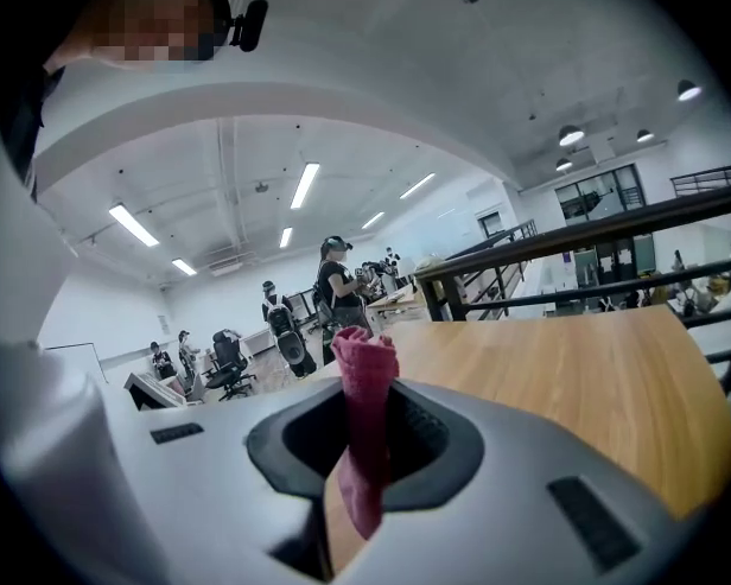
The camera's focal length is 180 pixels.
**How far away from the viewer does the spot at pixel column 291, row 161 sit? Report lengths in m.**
2.630 metres

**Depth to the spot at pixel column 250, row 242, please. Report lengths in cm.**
463.9 centimetres

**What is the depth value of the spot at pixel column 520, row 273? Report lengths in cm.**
235.2 centimetres

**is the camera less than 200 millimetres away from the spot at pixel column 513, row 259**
no

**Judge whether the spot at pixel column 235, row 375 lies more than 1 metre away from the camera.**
yes

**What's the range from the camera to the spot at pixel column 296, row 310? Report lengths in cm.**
287.8 centimetres

